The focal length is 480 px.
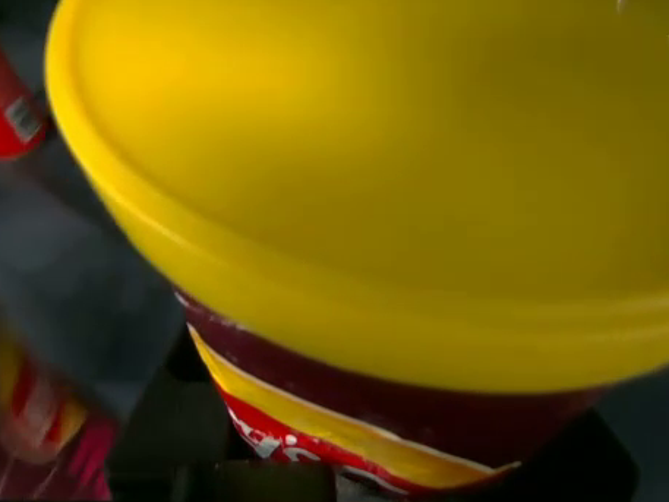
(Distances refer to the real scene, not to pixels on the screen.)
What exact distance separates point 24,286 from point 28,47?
0.342m

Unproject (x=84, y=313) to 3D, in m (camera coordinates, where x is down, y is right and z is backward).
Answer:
(0.042, -0.166, -0.307)

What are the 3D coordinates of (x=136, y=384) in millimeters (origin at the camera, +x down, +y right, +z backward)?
(79, -118, -277)

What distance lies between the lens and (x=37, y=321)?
30.3 cm

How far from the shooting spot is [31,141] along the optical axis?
0.407m

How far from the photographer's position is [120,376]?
0.282 m

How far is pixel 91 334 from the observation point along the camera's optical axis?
0.982 ft

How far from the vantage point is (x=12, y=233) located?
347 mm

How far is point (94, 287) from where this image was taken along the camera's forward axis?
1.040ft

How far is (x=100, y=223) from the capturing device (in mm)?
347

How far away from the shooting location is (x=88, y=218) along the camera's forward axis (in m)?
0.350

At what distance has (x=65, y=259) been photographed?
13.01 inches

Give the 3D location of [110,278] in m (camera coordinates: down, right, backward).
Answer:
(0.019, -0.155, -0.321)

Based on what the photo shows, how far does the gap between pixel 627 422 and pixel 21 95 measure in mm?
491

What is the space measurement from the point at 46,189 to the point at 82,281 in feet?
0.349
